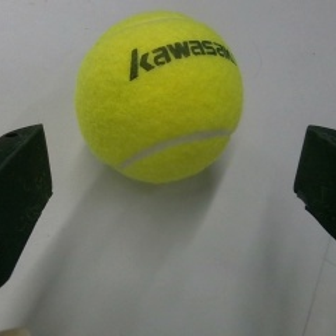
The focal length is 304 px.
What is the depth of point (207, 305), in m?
0.12
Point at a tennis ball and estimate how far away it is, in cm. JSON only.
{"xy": [158, 95], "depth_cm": 9.6}
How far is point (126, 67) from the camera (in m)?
0.10
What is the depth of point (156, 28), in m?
0.10
